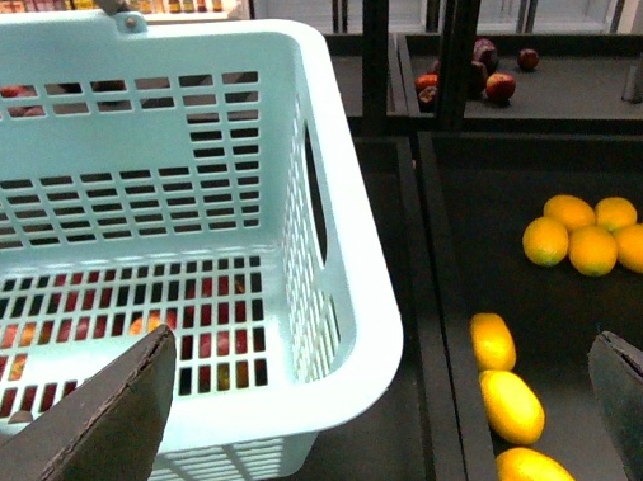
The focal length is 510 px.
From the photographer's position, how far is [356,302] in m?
0.207

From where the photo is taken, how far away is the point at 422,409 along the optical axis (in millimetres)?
517

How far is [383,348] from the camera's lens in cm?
19.5

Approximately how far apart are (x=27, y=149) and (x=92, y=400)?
351 mm

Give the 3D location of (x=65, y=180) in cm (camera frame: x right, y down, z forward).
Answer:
(-19.9, -4.7, 39.9)

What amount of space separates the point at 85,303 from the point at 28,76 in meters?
0.193

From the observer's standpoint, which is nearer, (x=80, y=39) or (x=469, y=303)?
(x=80, y=39)

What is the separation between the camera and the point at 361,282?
215 mm

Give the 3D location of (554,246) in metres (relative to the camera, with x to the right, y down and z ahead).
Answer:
(0.342, 0.009, 0.727)

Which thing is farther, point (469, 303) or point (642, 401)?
point (469, 303)

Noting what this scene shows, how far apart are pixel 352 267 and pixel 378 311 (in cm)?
2.4

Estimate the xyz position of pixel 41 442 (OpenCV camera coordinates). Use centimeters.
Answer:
(-3.8, 2.7, 6.9)

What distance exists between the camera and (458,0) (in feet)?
2.789

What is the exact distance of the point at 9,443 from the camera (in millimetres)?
69

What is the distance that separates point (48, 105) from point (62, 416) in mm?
333

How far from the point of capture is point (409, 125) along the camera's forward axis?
3.194ft

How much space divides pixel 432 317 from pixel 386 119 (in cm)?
50.3

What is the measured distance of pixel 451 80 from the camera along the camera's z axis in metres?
0.903

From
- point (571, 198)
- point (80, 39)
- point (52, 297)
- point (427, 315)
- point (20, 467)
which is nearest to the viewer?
point (20, 467)

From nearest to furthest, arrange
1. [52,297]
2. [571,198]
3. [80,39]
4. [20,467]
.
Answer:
[20,467] < [80,39] < [52,297] < [571,198]

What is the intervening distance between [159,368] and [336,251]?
146 mm

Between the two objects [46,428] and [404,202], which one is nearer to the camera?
[46,428]

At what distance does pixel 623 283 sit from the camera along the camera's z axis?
2.355ft
